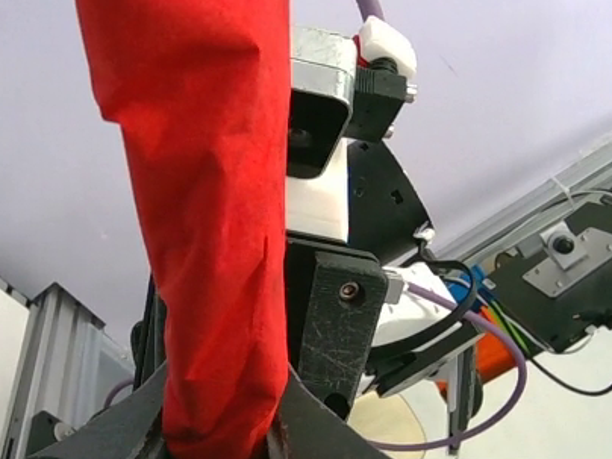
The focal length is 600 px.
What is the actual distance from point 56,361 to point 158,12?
66.9cm

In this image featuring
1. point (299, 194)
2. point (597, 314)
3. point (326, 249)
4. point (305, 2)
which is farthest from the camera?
point (597, 314)

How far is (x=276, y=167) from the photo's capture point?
77 mm

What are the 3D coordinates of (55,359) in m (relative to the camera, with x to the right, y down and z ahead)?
(-0.287, 0.148, 0.650)

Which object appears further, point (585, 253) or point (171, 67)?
point (585, 253)

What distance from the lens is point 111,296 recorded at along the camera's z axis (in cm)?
76.5

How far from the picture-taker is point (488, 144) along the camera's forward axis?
0.755m

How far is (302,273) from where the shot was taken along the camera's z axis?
173 millimetres

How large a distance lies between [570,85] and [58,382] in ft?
2.241

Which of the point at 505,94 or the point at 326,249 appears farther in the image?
the point at 505,94

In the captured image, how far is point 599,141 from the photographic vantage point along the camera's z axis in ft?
2.592

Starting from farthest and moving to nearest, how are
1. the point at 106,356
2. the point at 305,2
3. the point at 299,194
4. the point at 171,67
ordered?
1. the point at 106,356
2. the point at 305,2
3. the point at 299,194
4. the point at 171,67

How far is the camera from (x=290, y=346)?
0.562ft

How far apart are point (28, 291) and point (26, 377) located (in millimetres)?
171

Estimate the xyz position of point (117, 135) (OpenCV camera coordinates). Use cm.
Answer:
(-21.1, -10.5, 66.2)

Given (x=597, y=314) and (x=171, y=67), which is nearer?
(x=171, y=67)

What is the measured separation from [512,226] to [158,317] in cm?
68.4

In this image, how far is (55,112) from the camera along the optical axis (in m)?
0.632

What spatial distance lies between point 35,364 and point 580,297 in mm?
640

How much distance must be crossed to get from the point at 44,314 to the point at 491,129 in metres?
0.580

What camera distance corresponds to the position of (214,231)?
0.070 meters

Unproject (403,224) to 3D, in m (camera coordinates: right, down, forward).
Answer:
(0.042, -0.002, 0.267)

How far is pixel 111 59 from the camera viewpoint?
0.066m
